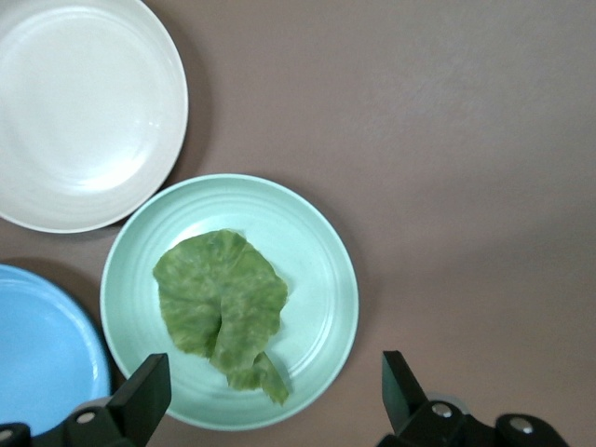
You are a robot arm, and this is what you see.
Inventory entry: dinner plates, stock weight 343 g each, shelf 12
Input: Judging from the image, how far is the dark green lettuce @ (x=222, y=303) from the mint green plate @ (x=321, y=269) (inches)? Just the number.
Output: 3.2
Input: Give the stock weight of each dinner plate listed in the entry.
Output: 343 g each
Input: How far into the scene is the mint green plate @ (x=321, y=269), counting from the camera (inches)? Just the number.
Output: 11.3
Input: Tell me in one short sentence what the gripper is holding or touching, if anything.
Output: The gripper isn't holding anything.
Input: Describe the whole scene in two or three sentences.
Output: Three round plates, one white, one mint green and one blue, sit on a plain brownish surface, with the white and blue ones partly out of view. A green lettuce-like leaf lies on the mint green plate. Two black gripper fingers reach in from the bottom of the view.
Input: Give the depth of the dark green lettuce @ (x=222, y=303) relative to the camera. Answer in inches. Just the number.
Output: 11.1
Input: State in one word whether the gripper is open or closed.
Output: Open
